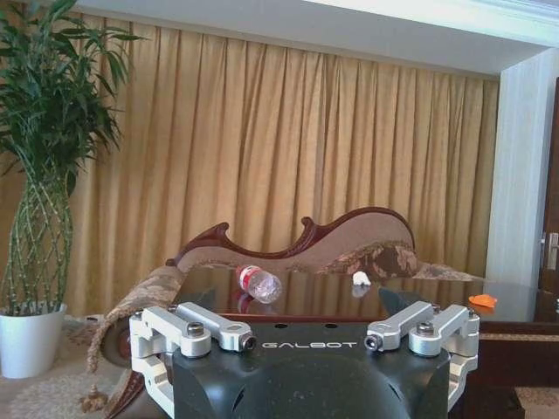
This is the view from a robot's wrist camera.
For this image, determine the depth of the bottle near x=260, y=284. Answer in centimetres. About 74.9 cm.
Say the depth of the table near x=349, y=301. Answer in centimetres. Around 82.2 cm.
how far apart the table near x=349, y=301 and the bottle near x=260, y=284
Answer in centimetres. Looks like 22.8 cm.
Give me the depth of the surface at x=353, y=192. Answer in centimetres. About 301.3 cm from the camera.
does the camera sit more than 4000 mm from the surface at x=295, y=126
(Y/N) N
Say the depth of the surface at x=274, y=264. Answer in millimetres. That's 2195 mm.
